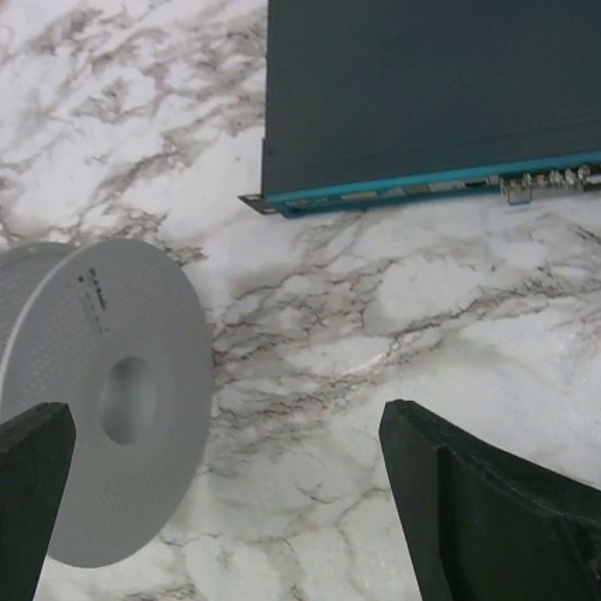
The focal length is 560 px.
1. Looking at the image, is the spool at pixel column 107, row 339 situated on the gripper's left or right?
Left.
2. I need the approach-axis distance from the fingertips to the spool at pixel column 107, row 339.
Approx. 12.8 centimeters.
